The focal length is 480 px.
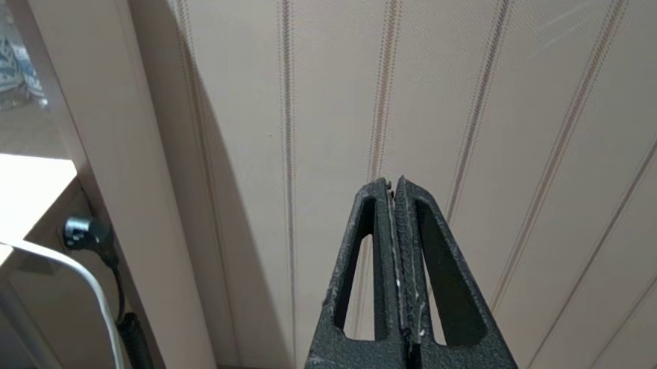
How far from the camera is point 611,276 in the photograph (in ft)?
2.248

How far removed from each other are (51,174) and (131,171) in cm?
8.9

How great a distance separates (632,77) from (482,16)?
18.3 cm

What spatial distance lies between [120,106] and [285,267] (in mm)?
374

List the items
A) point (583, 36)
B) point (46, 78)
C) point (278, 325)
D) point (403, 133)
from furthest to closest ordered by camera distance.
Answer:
point (278, 325)
point (403, 133)
point (583, 36)
point (46, 78)

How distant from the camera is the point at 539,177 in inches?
23.99

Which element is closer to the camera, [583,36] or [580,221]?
[583,36]

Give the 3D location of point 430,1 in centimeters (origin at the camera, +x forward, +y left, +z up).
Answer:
(51.0, -10.8, 19.2)

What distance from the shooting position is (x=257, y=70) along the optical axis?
23.08 inches

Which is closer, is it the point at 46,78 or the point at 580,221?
the point at 46,78

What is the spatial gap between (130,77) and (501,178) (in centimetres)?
46.9

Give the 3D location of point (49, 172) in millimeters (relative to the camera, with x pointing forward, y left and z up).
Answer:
(485, 277, 11)

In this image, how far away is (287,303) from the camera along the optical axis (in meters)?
0.845

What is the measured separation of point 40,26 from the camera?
39.2 centimetres

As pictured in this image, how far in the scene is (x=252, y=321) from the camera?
0.893 meters

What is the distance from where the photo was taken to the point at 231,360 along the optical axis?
98.8 centimetres

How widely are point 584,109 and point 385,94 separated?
0.233 metres

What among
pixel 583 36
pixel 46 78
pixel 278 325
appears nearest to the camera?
pixel 46 78

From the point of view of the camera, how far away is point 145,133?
0.596 meters

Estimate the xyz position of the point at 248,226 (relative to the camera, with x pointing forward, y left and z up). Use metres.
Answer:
(0.744, 0.123, -0.066)

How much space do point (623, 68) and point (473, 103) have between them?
0.534 ft

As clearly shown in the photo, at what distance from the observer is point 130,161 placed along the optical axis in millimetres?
560
